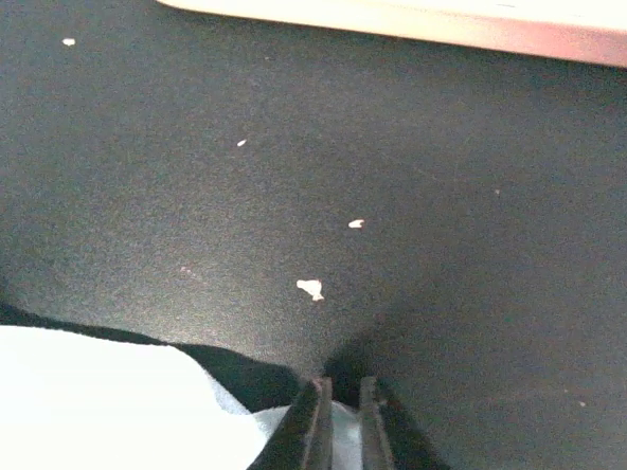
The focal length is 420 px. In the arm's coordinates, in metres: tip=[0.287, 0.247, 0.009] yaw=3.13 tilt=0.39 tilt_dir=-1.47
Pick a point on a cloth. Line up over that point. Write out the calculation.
Cloth: at (111, 423)
Going straight down, the gripper lands at: (346, 398)
Offset right in the picture ≈ -0.057 m
Offset up in the picture ≈ -0.008 m
Picture right, in the arm's axes = (cos(yaw), sin(yaw)) = (cos(3.13), sin(3.13)) = (-1.000, 0.012)
Picture up, in the arm's axes = (-sin(yaw), cos(yaw)) = (-0.012, -1.000)
Move = offset right × picture right + offset up × picture up = -0.057 × (-1.000, 0.012) + (-0.008) × (-0.012, -1.000) = (0.057, 0.007) m
Goal = tip + move = (0.287, 0.247) + (0.057, 0.007) = (0.344, 0.254) m
Length of the move = √(0.057² + 0.007²) = 0.057 m
Lined up to begin with (within 0.02 m)? 0.057 ≥ 0.02, so no
